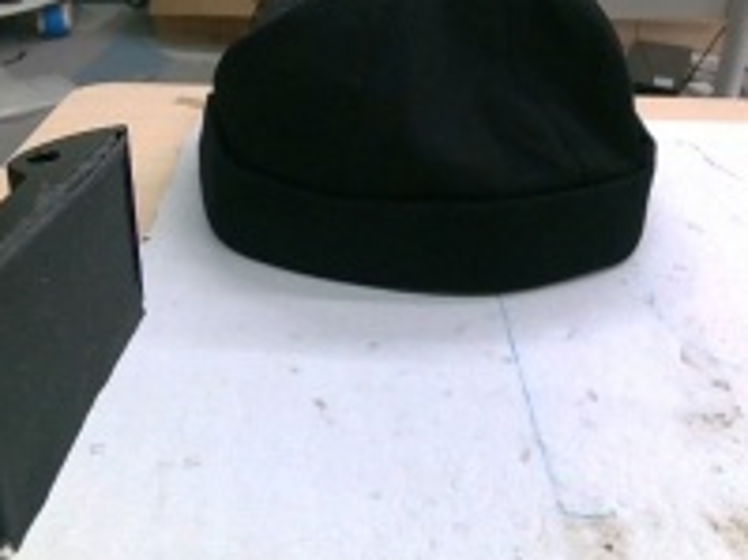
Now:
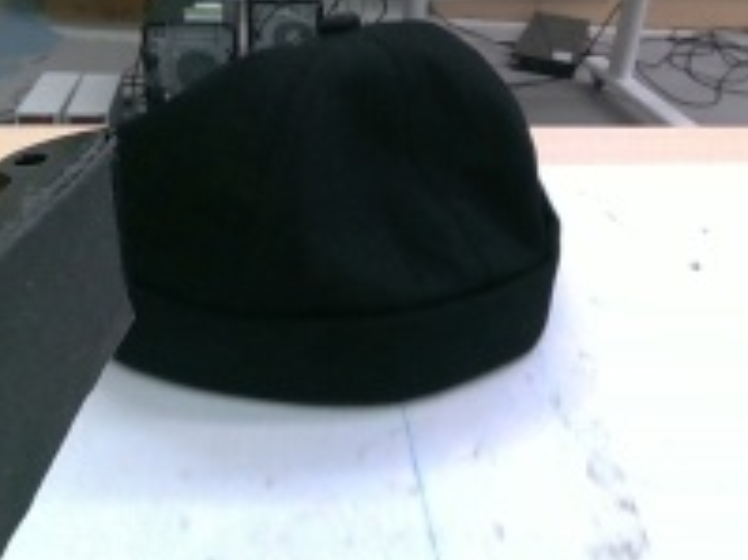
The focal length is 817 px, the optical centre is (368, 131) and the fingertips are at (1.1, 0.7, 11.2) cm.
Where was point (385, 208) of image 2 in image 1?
[484, 108]
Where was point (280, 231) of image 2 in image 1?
[385, 116]
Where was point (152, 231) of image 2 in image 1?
[266, 121]
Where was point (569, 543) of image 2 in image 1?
[661, 409]
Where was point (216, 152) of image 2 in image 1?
[328, 48]
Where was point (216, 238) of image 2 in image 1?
[325, 124]
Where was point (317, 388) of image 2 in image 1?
[418, 269]
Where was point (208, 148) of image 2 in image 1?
[321, 46]
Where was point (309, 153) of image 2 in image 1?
[415, 49]
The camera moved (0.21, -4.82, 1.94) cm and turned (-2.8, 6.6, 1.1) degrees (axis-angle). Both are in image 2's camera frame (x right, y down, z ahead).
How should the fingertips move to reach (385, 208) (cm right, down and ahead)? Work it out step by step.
In image 1: (484, 108)
Lens distortion: small
With the camera's turn undone = (484, 108) rotated by (2.8, -6.6, -1.1) degrees = (388, 67)
Shift in y = 67 − 208 = -141 px
Pixels from centre = 67 − 131 = -64 px
Depth = (focal length × move down − pixels from centre × move ahead) / shift = (817 × (-4.82) − (-64) × 1.94) / (-141) = (-3937.94 − (-124.16)) / (-141) = -3813.78 / (-141) = 27.0 cm
Right of the camera = (x − centre x) × depth / focal length = (385 − 368) × 27.0 / 817 = 0.6 cm
Down from the camera = (y − centre y) × depth / focal length = (208 − 131) × 27.0 / 817 = 2.5 cm
Offset = (right, down, depth) − fingertips = (0.6, 2.5, 27.0) − (1.1, 0.7, 11.2) = (-0.5, 1.8, 15.8) cm
Would closing now pinch that exact spot? no
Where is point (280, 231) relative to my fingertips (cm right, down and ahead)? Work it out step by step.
In image 1: (385, 116)
Lens distortion: small
With the camera's turn undone = (385, 116) rotated by (2.8, -6.6, -1.1) degrees = (290, 76)
Shift in y = 76 − 231 = -155 px
Pixels from centre = 76 − 131 = -55 px
Depth = (focal length × move down − pixels from centre × move ahead) / shift = (817 × (-4.82) − (-55) × 1.94) / (-155) = (-3937.94 − (-106.7)) / (-155) = -3831.24 / (-155) = 24.7 cm
Right of the camera = (x − centre x) × depth / focal length = (280 − 368) × 24.7 / 817 = -2.7 cm
Down from the camera = (y − centre y) × depth / focal length = (231 − 131) × 24.7 / 817 = 3.0 cm
Offset = (right, down, depth) − fingertips = (-2.7, 3.0, 24.7) − (1.1, 0.7, 11.2) = (-3.8, 2.3, 13.5) cm
Would closing now pinch that exact spot? no
